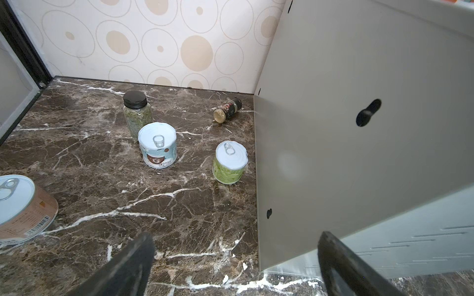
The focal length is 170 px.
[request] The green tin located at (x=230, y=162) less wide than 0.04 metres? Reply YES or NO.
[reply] NO
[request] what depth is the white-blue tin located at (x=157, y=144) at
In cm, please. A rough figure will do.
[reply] approx. 34 centimetres
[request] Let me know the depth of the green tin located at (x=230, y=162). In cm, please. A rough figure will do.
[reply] approx. 36 centimetres
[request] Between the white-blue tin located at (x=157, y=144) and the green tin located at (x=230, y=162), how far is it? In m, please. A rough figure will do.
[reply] approx. 0.15 metres
